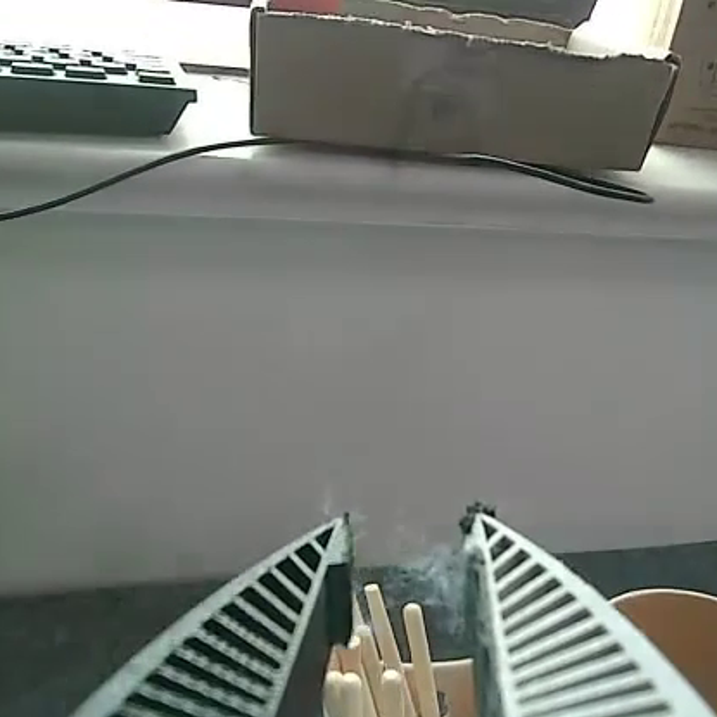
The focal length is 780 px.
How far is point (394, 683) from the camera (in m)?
0.217
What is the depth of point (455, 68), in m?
0.327
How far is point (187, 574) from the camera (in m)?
0.485
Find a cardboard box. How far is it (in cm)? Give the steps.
Position in the image: (458, 85)
Edges: (251, 71), (662, 115)
Apparent span = √((662 − 251)² + (115 − 71)²) = 413 px
Actual span ≈ 18.1 cm
Distance = focal length × actual span / apparent span = 780 × 18.1 / 413 = 34.2 cm
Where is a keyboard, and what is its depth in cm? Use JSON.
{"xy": [11, 78], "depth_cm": 30.6}
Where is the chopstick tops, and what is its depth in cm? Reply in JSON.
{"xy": [382, 710], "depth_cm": 21.9}
